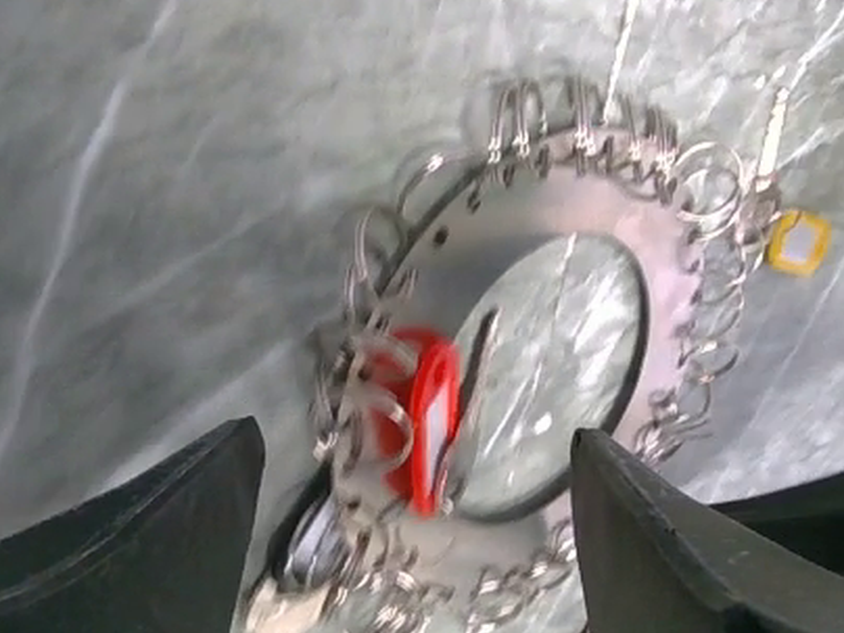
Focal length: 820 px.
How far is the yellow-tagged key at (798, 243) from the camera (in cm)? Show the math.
Physical size ≈ 2.2 cm
Opposite edges: (789, 273), (808, 214)
Apparent size = √((808 - 789)² + (273 - 214)²) = 62 px
Depth = focal length · physical size / apparent size = 820 · 2.2 / 62 = 29.1 cm
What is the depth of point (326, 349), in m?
0.176
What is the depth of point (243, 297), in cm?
15.7
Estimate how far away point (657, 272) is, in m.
0.248
